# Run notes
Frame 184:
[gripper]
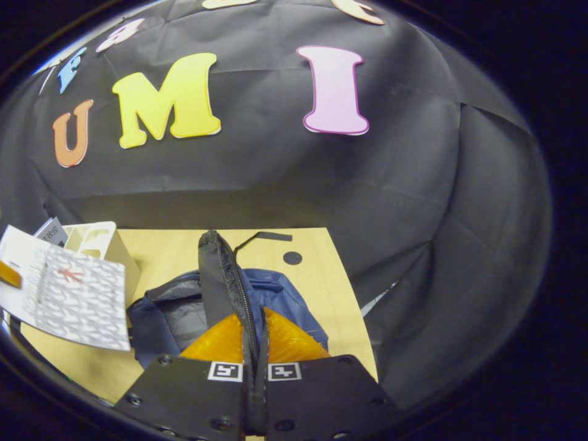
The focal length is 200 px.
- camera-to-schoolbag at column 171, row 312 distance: 34cm.
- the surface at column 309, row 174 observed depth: 56cm.
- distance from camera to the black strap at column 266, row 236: 67cm.
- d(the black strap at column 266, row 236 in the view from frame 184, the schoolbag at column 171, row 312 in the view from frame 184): 41cm.
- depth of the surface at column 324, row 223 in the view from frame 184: 70cm.
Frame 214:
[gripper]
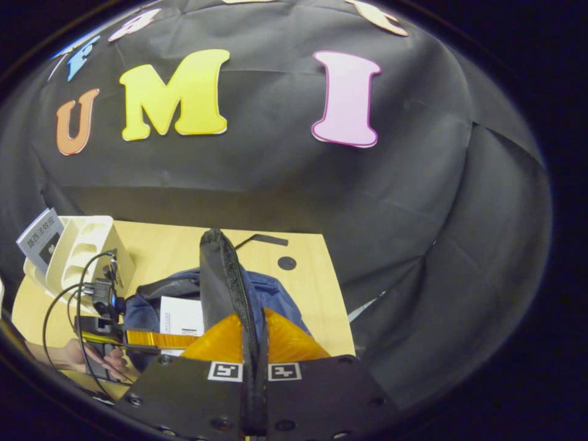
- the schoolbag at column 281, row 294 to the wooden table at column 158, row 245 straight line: 45cm.
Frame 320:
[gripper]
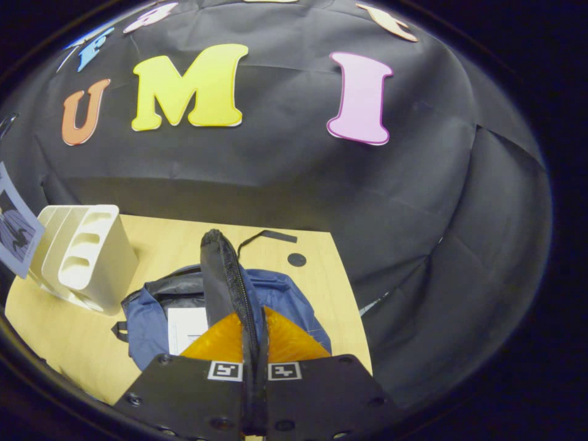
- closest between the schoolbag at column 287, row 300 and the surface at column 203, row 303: The surface at column 203, row 303.
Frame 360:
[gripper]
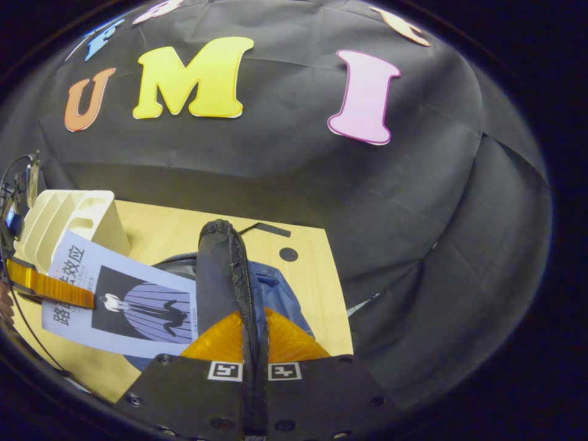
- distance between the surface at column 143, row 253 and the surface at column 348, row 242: 66cm.
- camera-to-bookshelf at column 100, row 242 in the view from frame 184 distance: 33cm.
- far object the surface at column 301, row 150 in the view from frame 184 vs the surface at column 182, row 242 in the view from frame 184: The surface at column 182, row 242 in the view from frame 184.
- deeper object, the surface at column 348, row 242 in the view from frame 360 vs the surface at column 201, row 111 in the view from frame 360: The surface at column 348, row 242 in the view from frame 360.
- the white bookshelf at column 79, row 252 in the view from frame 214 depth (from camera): 28cm.
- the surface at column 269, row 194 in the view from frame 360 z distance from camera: 60cm.
